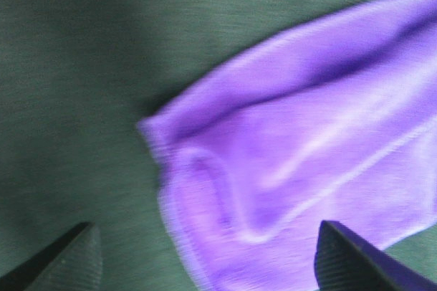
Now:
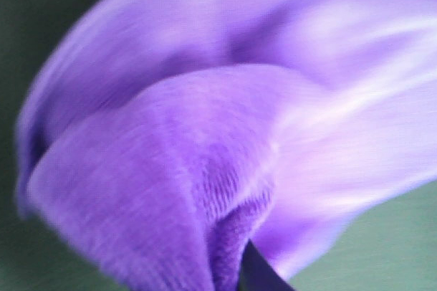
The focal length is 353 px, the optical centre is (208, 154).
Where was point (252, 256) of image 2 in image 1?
on the gripper
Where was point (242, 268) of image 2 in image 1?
on the gripper
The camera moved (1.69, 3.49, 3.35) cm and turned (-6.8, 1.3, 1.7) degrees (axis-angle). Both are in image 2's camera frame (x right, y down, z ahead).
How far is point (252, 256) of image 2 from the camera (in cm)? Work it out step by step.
In image 1: it moves with the camera, so can't triangulate
Depth by eye ~ 9.3 cm
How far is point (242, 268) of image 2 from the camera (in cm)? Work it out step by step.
In image 1: it moves with the camera, so can't triangulate
Depth by eye ~ 8.7 cm
